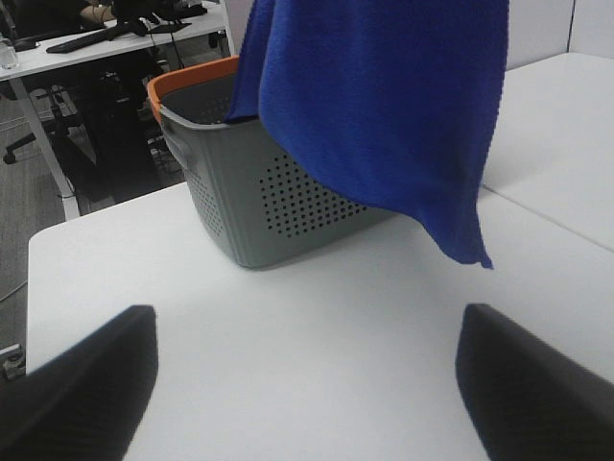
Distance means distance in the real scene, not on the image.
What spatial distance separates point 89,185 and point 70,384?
2464 mm

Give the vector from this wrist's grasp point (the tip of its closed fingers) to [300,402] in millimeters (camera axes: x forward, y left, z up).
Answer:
(254, 5, -115)

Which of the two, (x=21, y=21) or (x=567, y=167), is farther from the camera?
(x=21, y=21)

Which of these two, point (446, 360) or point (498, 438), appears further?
point (446, 360)

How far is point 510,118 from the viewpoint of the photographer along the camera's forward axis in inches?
27.48

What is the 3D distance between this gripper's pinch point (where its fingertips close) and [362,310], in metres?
0.327

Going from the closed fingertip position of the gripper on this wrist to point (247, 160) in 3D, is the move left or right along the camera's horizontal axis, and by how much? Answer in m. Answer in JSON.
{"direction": "left", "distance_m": 0.055}

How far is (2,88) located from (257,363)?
2043mm

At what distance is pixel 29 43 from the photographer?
6.358ft

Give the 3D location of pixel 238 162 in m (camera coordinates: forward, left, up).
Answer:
(0.436, 0.063, 0.046)

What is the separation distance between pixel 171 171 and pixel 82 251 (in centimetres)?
171.4

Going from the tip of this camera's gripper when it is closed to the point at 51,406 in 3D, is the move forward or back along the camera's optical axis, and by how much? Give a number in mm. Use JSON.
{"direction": "back", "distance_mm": 47}

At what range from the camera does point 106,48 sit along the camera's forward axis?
1795 millimetres

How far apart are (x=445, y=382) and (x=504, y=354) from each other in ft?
0.969

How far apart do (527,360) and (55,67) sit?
77.63 inches

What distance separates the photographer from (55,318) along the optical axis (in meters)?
0.502

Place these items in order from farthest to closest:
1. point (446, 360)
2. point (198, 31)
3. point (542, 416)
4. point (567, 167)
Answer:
point (198, 31) → point (567, 167) → point (446, 360) → point (542, 416)

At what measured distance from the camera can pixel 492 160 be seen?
2.013ft

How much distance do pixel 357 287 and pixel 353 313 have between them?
0.032 meters

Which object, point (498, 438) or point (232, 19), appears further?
point (232, 19)

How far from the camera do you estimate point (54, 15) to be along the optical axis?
6.856ft

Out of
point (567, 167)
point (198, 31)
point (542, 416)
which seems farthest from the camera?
point (198, 31)

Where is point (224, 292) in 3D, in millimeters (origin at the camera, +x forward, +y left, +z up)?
(491, 85, -80)

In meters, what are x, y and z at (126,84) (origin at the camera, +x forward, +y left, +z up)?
(1.999, 0.748, 0.532)

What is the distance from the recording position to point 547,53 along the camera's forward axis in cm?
87.6

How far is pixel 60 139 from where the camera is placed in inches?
91.77

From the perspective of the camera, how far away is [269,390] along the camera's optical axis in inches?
15.29
